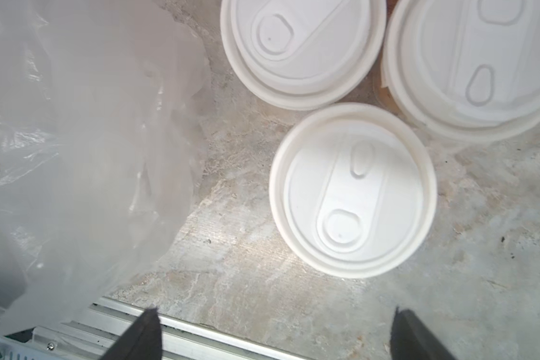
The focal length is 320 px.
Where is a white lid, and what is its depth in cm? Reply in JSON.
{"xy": [352, 186], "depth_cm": 16.4}
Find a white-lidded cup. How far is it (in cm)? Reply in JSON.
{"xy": [486, 37], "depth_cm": 14.9}
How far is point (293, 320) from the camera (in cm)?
36.4
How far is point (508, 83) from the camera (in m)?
0.149
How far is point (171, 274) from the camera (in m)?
0.384
